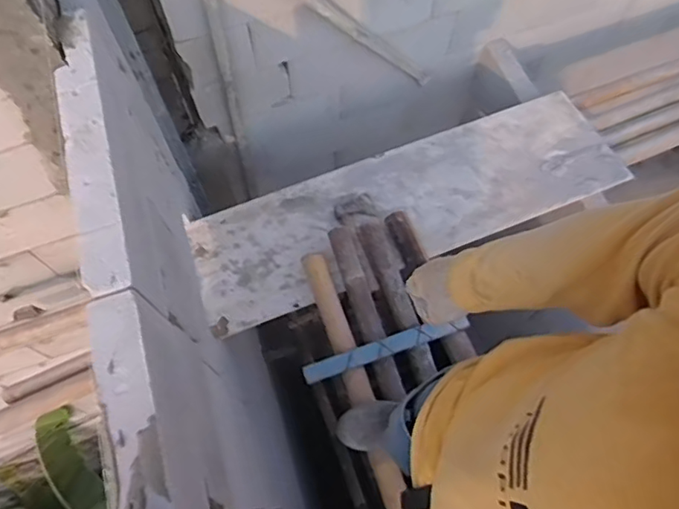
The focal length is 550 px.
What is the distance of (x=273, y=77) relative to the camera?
1.770 m

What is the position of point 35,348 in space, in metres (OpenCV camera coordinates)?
(-1.162, 0.357, 2.065)

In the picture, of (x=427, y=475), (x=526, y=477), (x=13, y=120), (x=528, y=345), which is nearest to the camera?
(x=526, y=477)

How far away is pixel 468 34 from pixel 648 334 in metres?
1.869

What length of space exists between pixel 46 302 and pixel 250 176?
2.740 feet

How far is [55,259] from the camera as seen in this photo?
5.186 feet

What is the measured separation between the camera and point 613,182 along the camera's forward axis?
167.1 centimetres

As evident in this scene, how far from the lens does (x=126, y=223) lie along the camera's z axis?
86.1 cm

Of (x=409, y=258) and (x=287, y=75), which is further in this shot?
(x=287, y=75)

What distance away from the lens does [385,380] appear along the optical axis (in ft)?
4.714

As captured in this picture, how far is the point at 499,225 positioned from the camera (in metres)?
1.643

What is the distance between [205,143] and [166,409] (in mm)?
1324

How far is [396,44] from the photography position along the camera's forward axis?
1799 millimetres

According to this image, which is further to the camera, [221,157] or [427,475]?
[221,157]

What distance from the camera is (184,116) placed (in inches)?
73.40

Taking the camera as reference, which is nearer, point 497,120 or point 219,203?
point 497,120

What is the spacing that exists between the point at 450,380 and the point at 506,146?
1271 millimetres

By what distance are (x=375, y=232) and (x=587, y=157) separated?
2.314ft

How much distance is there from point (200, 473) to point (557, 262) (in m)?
0.653

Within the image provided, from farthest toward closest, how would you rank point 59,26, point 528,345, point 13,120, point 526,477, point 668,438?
point 13,120 > point 59,26 > point 528,345 > point 526,477 > point 668,438

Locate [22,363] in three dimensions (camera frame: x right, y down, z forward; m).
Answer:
(-1.208, 0.416, 2.060)

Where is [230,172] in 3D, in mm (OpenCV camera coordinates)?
(-413, -314, 2060)

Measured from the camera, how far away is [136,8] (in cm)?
138.5
